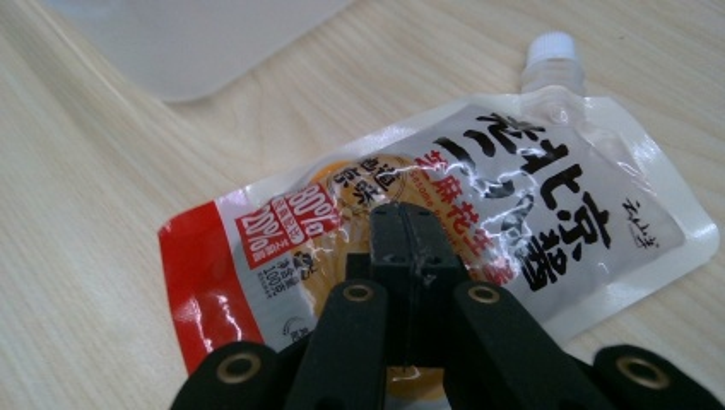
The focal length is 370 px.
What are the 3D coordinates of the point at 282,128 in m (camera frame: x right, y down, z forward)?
(-0.030, -0.029, 0.142)

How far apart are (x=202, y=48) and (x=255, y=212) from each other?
0.273 ft

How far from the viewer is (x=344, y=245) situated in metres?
0.105

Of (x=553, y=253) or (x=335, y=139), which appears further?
(x=335, y=139)

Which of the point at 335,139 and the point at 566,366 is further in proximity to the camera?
the point at 335,139

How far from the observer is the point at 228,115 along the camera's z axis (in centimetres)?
14.4

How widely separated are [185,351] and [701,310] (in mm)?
158

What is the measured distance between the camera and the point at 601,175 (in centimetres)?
12.3

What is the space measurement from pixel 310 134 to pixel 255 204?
37mm

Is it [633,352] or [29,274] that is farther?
[29,274]

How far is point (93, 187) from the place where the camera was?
0.132m

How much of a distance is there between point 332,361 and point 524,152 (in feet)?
0.311

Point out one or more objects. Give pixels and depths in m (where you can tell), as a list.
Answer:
- pouch (445, 224)
- white screw cap (553, 52): 0.141 m

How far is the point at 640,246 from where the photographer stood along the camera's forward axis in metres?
0.121

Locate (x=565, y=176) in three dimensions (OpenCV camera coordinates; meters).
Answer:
(0.065, -0.009, 0.119)

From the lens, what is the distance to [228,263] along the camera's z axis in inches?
4.25

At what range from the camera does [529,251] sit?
0.365 ft

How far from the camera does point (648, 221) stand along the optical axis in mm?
123
